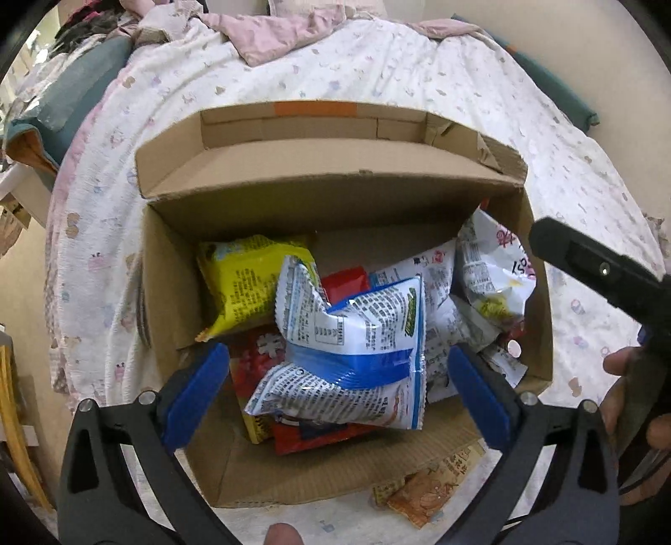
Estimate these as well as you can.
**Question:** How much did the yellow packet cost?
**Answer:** I can't tell what the yellow packet cost from the photo.

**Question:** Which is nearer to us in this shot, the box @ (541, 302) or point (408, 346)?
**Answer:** Point (408, 346).

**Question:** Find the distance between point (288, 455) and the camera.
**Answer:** About 153 mm.

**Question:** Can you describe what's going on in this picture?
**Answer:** An open cardboard box filled with colorful snack-like packets sits on a white patterned cloth, with a black gripper with blue pads reaching toward it.

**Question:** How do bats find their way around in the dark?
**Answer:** Many bats use echolocation, making high-pitched calls and listening for the echoes.

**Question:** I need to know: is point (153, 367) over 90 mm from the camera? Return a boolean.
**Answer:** True

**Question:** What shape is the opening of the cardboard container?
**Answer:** Its opening is roughly rectangular.

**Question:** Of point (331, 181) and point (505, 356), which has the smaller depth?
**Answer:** Point (331, 181).

